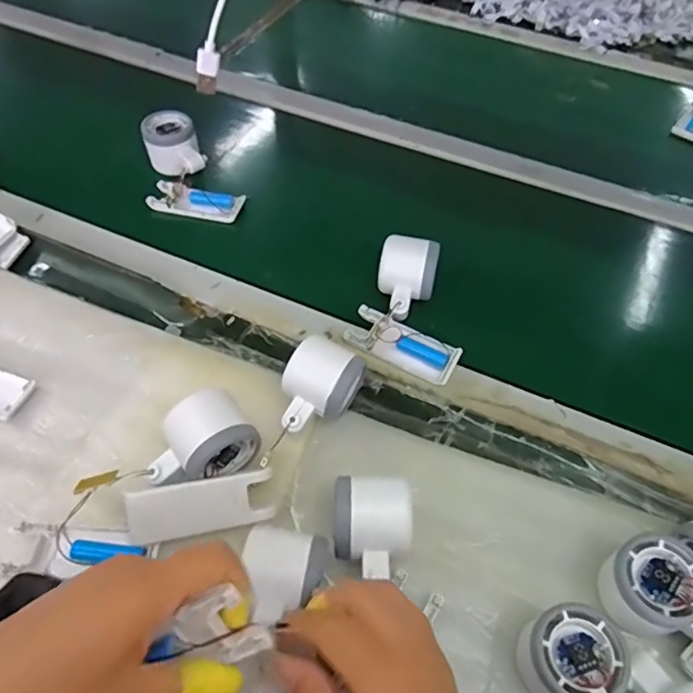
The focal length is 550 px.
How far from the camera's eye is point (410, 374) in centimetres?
51.0

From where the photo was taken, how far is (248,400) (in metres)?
0.466

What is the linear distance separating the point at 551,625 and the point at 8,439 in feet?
1.421

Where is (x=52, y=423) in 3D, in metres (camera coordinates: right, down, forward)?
(-0.243, 0.065, 0.469)

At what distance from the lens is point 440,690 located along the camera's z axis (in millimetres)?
287

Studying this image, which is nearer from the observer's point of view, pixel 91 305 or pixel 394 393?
pixel 394 393

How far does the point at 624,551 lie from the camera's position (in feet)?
1.193

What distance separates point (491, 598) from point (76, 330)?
1.415 ft

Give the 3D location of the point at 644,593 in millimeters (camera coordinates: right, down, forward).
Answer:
(195, 161, 349)

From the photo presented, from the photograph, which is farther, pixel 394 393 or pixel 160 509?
pixel 394 393

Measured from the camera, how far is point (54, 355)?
512 millimetres

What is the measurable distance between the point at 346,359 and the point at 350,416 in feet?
0.204

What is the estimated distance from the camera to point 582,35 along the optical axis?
2.883 feet

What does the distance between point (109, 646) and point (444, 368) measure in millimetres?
337

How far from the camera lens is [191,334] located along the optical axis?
532 mm

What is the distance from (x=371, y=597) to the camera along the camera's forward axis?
311 millimetres

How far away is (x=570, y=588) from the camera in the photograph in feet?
1.258

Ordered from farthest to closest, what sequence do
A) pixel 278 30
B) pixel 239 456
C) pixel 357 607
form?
pixel 278 30, pixel 239 456, pixel 357 607

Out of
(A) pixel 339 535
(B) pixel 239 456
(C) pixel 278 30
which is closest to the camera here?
(A) pixel 339 535

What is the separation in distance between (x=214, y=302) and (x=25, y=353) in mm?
172

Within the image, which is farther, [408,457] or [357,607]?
[408,457]

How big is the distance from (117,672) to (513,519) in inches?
11.15

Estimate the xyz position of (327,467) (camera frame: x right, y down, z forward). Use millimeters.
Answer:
(-15, 100, 451)
